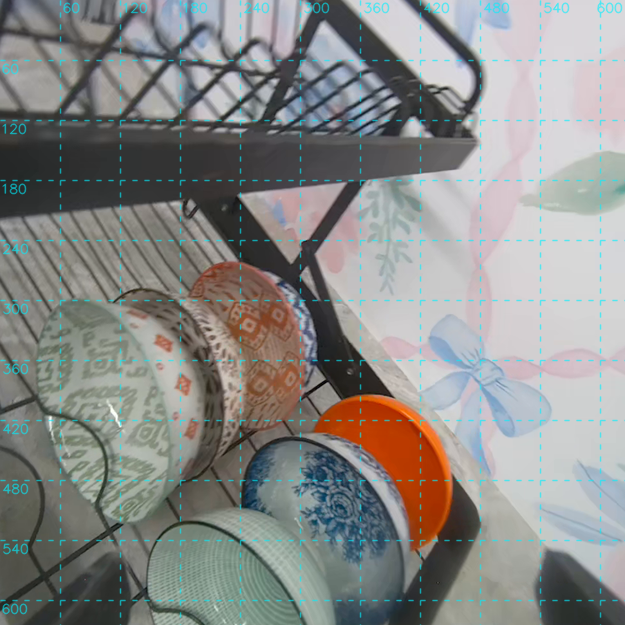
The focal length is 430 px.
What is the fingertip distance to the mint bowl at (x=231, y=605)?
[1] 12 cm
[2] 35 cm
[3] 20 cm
[3] 20 cm
